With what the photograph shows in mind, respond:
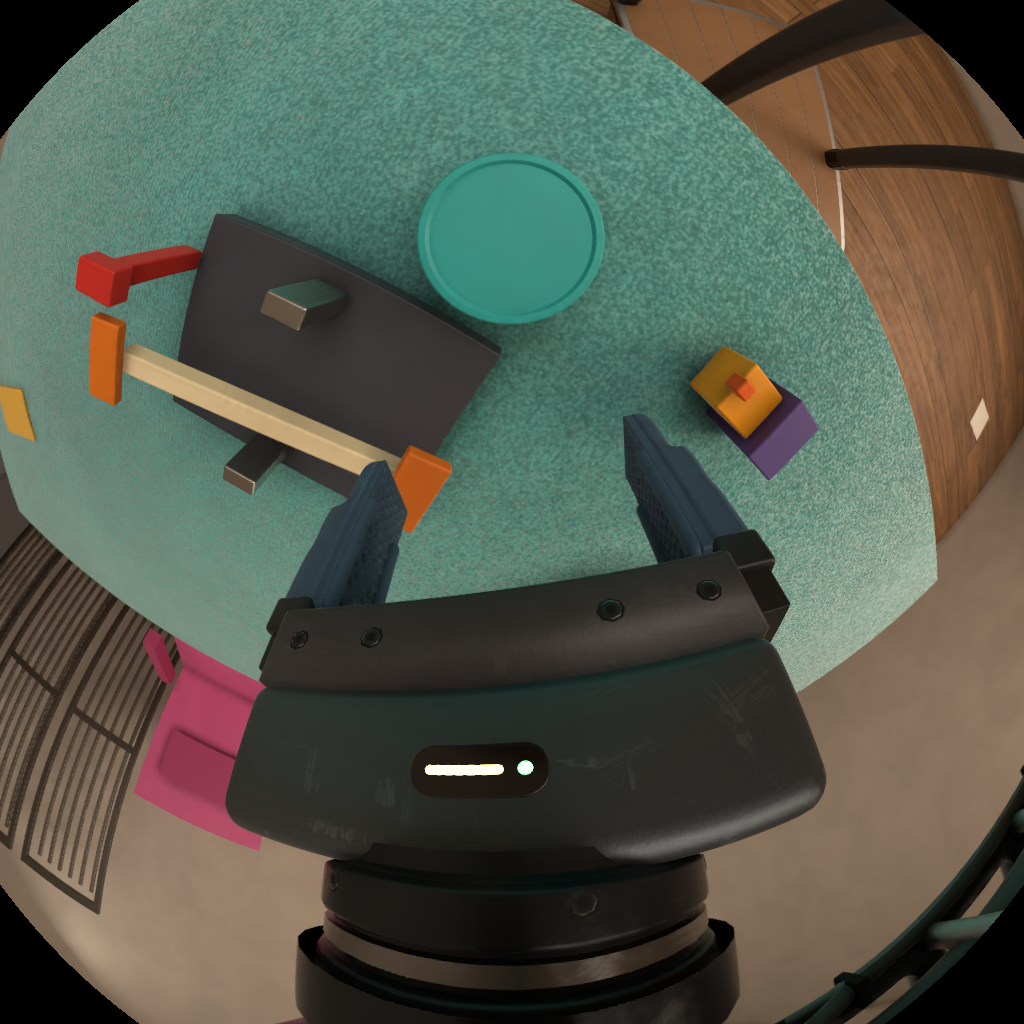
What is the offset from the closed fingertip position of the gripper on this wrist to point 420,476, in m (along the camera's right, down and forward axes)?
(-0.053, -0.003, 0.072)

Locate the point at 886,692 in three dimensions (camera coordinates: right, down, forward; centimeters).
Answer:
(253.2, 122.0, 146.9)

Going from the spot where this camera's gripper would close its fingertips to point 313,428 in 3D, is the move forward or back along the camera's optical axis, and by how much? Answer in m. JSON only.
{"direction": "forward", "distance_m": 0.057}

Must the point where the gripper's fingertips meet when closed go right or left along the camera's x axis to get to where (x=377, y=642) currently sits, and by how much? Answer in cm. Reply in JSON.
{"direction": "left", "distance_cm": 2.3}

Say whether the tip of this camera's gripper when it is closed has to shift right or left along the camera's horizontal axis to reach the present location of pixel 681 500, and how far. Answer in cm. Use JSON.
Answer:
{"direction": "right", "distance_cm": 4.7}

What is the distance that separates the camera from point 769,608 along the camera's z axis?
0.063 meters

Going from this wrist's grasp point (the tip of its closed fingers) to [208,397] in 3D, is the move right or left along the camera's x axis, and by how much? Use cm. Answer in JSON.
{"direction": "left", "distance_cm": 18.3}

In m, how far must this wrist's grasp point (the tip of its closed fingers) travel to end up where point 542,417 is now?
0.164

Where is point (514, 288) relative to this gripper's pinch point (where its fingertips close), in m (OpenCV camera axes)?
(0.003, -0.107, 0.037)

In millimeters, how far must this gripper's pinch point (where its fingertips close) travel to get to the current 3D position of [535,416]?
163

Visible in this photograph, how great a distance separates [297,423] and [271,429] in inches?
0.69

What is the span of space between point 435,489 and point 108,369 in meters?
0.244

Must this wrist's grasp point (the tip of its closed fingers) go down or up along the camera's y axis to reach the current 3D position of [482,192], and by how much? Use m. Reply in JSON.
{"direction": "up", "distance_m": 0.153}

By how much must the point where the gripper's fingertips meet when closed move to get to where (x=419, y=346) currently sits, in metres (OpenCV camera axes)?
(-0.062, -0.096, 0.090)

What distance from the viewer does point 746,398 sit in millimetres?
203

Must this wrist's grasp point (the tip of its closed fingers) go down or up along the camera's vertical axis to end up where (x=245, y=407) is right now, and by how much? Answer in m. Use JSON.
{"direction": "up", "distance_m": 0.044}

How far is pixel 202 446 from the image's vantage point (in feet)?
1.012

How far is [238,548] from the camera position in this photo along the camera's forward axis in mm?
398

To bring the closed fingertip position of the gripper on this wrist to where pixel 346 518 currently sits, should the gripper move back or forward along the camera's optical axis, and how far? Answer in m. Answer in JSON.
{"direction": "back", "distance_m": 0.035}
